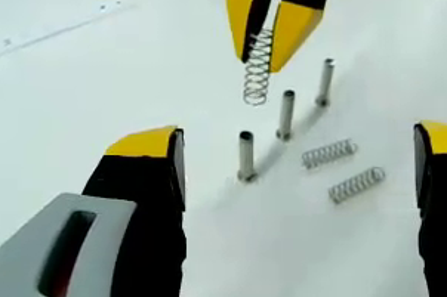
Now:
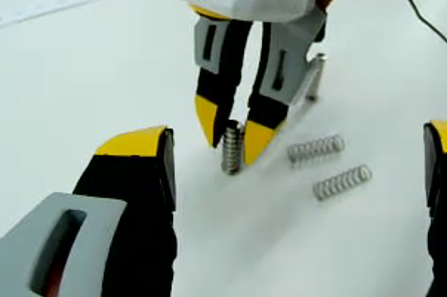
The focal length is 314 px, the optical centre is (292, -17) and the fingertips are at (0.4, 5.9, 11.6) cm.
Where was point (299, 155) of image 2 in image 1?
[314, 160]
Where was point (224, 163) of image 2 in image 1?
[240, 171]
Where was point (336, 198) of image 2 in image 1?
[351, 200]
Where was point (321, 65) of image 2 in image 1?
[331, 70]
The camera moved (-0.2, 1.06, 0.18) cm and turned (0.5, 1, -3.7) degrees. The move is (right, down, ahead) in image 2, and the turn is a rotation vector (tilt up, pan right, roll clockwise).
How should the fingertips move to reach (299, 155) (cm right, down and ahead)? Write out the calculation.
Match in image 1: (314, 160)
Lens distortion: too large to triangulate
Depth ≈ 25.3 cm
Right of the camera ≈ 0.6 cm
Down from the camera ≈ 15.6 cm
From the fingertips = (right, down, depth) - fingertips = (0.6, 15.6, 25.3) - (0.4, 5.9, 11.6) = (0.2, 9.7, 13.7) cm
Between the fingers? no
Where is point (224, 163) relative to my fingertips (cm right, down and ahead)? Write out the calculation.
Match in image 1: (240, 171)
Lens distortion: too large to triangulate
Depth ≈ 22.3 cm
Right of the camera ≈ -5.6 cm
Down from the camera ≈ 14.8 cm
From the fingertips = (right, down, depth) - fingertips = (-5.6, 14.8, 22.3) - (0.4, 5.9, 11.6) = (-6.0, 8.9, 10.7) cm
Between the fingers? no
